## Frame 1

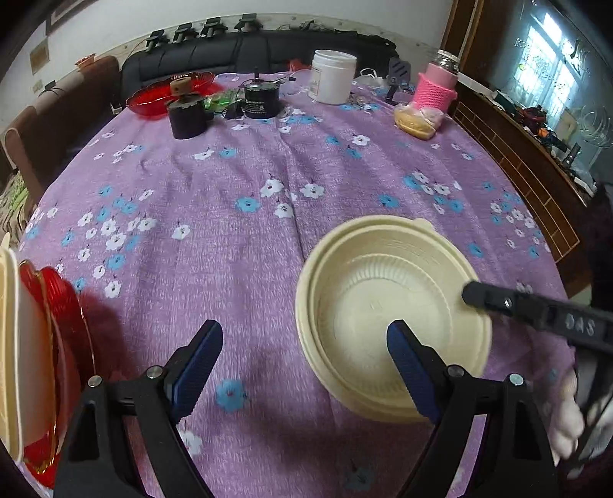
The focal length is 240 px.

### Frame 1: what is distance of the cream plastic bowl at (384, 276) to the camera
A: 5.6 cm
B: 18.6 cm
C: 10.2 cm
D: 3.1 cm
B

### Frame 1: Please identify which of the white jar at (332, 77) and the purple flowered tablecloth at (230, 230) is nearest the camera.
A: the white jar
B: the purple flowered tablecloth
B

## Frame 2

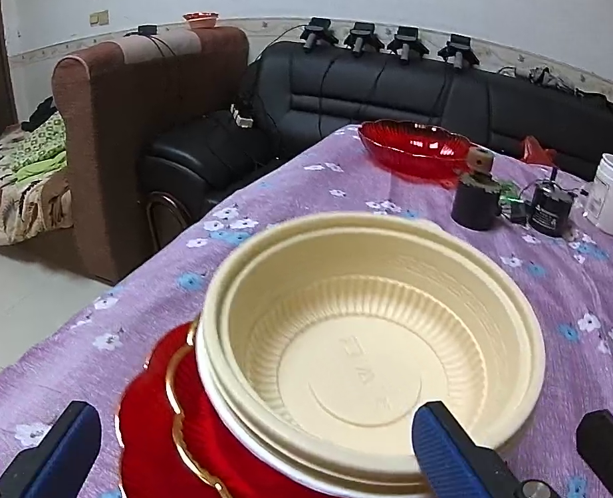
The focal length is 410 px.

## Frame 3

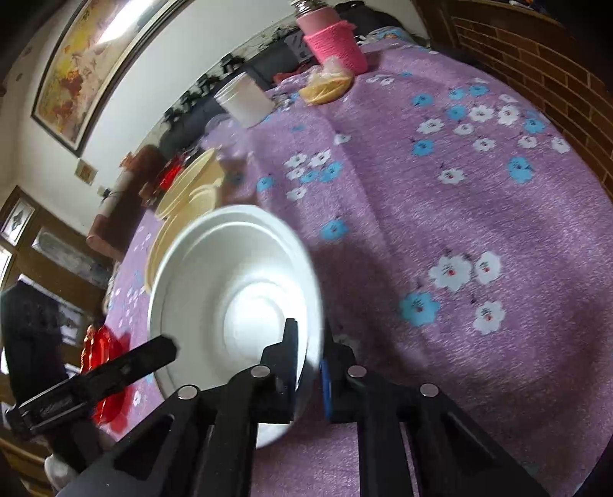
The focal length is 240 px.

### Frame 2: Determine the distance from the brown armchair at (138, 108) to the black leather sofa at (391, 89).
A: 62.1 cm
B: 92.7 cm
B

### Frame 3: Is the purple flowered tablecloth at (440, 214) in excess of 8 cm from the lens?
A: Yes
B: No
A

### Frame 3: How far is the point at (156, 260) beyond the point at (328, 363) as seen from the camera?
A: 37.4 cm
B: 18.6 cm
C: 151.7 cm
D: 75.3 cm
B

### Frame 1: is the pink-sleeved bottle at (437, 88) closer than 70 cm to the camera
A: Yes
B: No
A

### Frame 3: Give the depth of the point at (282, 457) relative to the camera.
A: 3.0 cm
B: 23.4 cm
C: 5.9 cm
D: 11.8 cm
D

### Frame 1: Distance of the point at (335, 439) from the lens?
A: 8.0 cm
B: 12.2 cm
B

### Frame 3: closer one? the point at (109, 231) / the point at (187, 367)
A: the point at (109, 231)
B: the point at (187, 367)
B

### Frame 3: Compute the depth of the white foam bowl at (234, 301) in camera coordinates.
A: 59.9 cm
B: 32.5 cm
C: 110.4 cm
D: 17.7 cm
D

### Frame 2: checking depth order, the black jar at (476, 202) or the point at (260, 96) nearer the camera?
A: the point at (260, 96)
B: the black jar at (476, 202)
B

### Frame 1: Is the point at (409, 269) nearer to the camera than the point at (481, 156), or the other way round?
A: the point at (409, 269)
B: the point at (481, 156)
A

